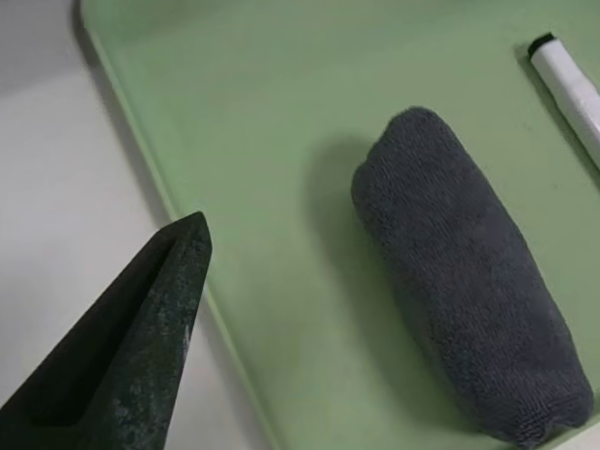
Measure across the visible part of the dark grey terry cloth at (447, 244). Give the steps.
True span: about 12.0 cm
Endpoints: (388, 124), (543, 441)
Span in the image = sqrt((543 - 388)^2 + (441 - 124)^2) = 353 px
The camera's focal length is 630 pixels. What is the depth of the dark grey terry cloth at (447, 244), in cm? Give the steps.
Distance from the camera = focal length * true span / span in the image = 630 * 12.0 / 353 = 21.4 cm
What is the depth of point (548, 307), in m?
0.21
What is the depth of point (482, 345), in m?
0.20
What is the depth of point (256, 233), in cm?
25.3
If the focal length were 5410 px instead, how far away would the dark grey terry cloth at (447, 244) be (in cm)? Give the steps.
Distance from the camera = focal length * true span / span in the image = 5410 * 12.0 / 353 = 183.9 cm
